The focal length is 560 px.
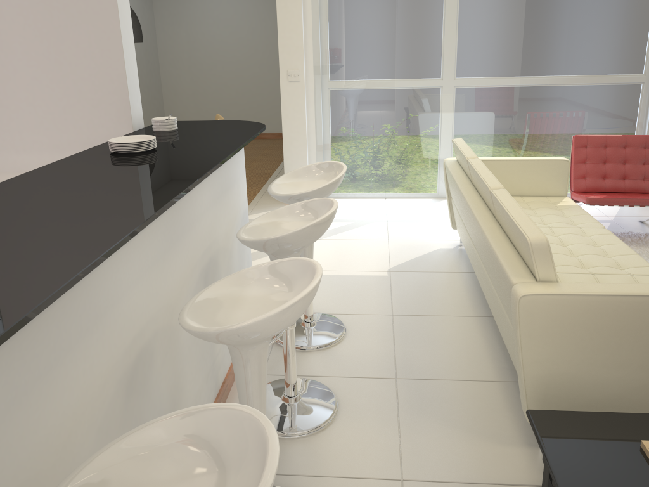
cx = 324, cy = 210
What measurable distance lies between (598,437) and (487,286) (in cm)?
134

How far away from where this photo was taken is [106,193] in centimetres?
186

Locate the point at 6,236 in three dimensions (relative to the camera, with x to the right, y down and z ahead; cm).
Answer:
(-83, 7, 146)

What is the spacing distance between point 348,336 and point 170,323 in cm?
149

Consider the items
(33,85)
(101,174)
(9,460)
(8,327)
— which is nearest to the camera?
(8,327)

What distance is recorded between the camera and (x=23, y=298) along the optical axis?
1.09 m

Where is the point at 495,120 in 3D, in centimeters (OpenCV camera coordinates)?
(178, -94, 583)

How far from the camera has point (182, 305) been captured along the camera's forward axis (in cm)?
216

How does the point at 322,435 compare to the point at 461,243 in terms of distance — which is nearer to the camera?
the point at 322,435

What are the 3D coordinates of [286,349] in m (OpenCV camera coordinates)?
(-0.18, 0.64, 2.57)

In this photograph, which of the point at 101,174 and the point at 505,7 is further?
the point at 505,7

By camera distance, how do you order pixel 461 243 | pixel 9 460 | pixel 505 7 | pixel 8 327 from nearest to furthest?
pixel 8 327 < pixel 9 460 < pixel 461 243 < pixel 505 7

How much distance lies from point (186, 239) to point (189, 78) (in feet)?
27.6

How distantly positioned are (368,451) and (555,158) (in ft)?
9.72

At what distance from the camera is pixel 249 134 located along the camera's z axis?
299 cm

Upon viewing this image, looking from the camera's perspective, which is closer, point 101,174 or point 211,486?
point 211,486

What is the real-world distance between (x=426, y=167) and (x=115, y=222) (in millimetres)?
4821

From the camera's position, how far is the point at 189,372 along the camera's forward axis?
2.25 m

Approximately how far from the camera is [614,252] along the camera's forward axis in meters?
3.32

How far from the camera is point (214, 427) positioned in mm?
1126

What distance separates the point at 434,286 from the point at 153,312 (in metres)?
2.48

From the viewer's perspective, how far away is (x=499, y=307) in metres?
2.77

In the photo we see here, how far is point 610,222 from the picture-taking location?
5.18m
